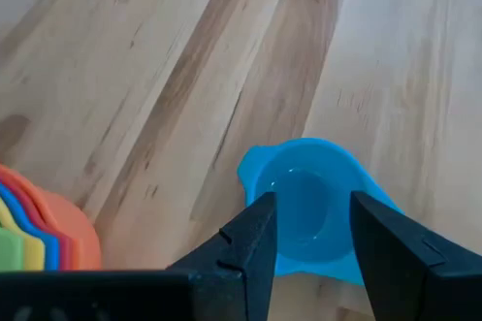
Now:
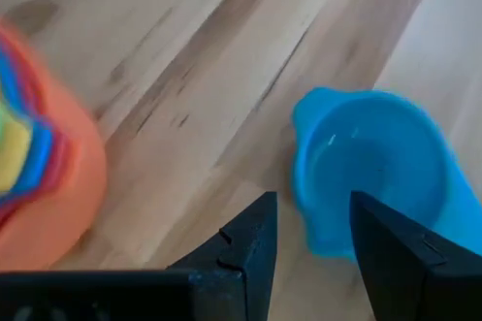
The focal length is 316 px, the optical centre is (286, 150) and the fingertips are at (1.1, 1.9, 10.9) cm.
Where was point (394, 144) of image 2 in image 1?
[322, 179]
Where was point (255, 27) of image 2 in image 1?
[197, 101]
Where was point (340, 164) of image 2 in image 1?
[286, 200]
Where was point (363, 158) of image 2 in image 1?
[302, 192]
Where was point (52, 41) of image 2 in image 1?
[29, 149]
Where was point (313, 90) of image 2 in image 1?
[251, 149]
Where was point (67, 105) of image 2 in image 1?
[60, 208]
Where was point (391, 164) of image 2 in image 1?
[325, 195]
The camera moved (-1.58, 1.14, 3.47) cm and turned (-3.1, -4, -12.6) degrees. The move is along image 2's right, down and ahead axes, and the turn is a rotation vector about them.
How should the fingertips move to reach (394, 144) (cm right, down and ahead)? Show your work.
Match in image 1: (322, 179)
Lens distortion: small
Without the rotation = (322, 179) rotated by (3.1, 4, 12.6) degrees = (339, 172)
Parallax in x = 339 - 394 = -55 px
Pixels from centre = 339 - 286 = 53 px
Depth = (focal length * move right - pixels from centre * move ahead) / parallax = (316 * (-1.58) - 53 * 3.47) / (-55) = (-499.28 - 183.91) / (-55) = -683.19 / (-55) = 12.4 cm
Right of the camera = (x - centre x) * depth / focal length = (394 - 286) * 12.4 / 316 = 4.2 cm
Down from the camera = (y - centre y) * depth / focal length = (144 - 150) * 12.4 / 316 = -0.2 cm
Offset = (right, down, depth) - fingertips = (4.2, -0.2, 12.4) - (1.1, 1.9, 10.9) = (3.1, -2.1, 1.5) cm
If I closed now, would that point be between the fingertips? no
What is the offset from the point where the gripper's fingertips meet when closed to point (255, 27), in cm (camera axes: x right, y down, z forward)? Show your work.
Match in image 1: (197, 101)
Lens distortion: small
Without the rotation = (197, 101) rotated by (3.1, 4, 12.6) degrees = (234, 69)
Parallax in y = 69 - 27 = 42 px
Pixels from centre = 69 - 150 = -81 px
Depth = (focal length * move down - pixels from centre * move ahead) / parallax = (316 * 1.14 - (-81) * 3.47) / 42 = (360.24 - (-281.07)) / 42 = 641.31 / 42 = 15.3 cm
Right of the camera = (x - centre x) * depth / focal length = (255 - 286) * 15.3 / 316 = -1.5 cm
Down from the camera = (y - centre y) * depth / focal length = (27 - 150) * 15.3 / 316 = -6.0 cm
Offset = (right, down, depth) - fingertips = (-1.5, -6.0, 15.3) - (1.1, 1.9, 10.9) = (-2.6, -7.9, 4.4) cm
If I closed now, would that point be between the fingertips? no
